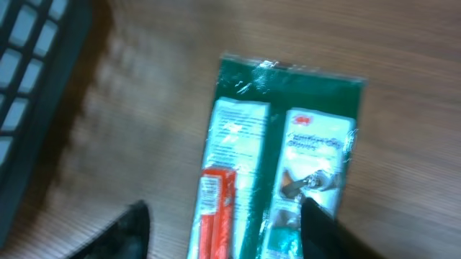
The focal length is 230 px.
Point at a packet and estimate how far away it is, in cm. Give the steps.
Pixel: (282, 129)
Edges: (204, 150), (344, 176)
Apparent size = √((344 - 204)² + (176 - 150)²) = 142 px
Real size ≈ 13.5 cm
Distance from the camera = focal length × real size / apparent size = 230 × 13.5 / 142 = 21.9 cm
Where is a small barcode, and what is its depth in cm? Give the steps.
Pixel: (210, 183)
Edges: (210, 177), (210, 214)
Apparent size = 214 - 177 = 37 px
Real size ≈ 3.3 cm
Distance from the camera = focal length × real size / apparent size = 230 × 3.3 / 37 = 20.5 cm
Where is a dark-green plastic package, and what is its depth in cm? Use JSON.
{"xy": [293, 91], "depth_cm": 23.0}
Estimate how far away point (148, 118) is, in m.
0.248
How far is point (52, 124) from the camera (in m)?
0.258
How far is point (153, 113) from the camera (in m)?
0.248
